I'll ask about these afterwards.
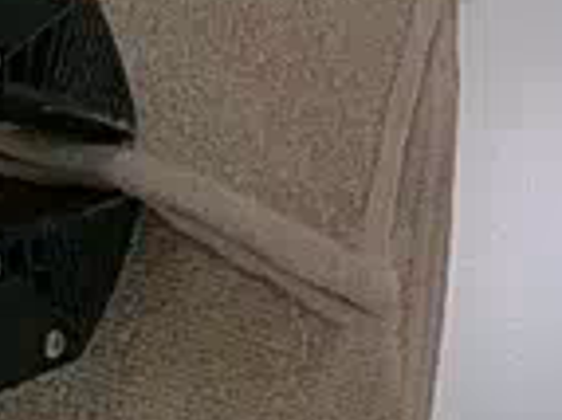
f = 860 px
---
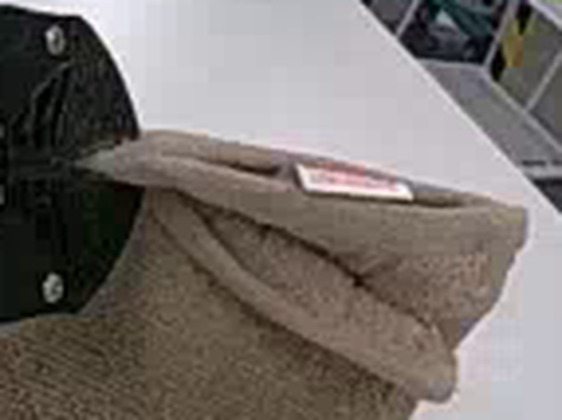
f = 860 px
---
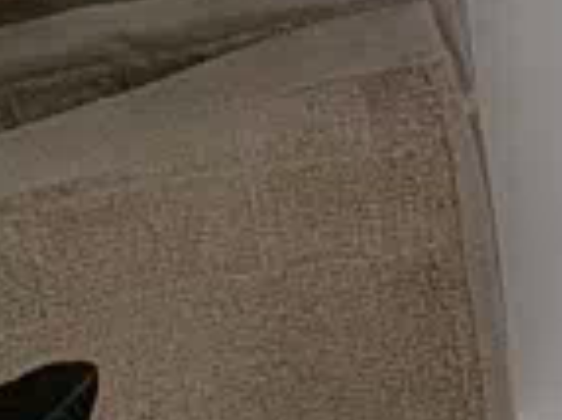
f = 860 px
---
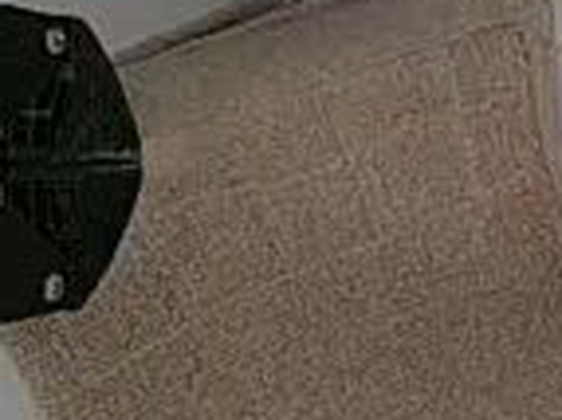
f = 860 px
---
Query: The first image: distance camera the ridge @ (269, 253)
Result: 224 millimeters
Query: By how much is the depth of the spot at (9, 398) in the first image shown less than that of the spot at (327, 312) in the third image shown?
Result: 46 millimeters
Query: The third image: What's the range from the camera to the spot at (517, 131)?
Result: 260 millimeters
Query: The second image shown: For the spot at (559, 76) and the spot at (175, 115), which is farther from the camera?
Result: the spot at (559, 76)
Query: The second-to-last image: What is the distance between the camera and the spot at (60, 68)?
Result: 232 millimeters
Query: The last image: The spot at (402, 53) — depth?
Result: 220 millimeters
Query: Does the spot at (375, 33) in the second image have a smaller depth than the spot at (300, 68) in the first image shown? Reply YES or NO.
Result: NO
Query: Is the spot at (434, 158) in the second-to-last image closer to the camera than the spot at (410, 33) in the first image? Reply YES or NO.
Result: YES
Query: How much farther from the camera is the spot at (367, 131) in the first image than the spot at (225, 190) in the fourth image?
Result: 34 millimeters
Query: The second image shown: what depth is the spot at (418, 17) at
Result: 2872 millimeters
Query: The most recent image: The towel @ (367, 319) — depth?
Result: 241 millimeters
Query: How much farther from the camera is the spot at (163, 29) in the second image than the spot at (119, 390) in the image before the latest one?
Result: 234 millimeters
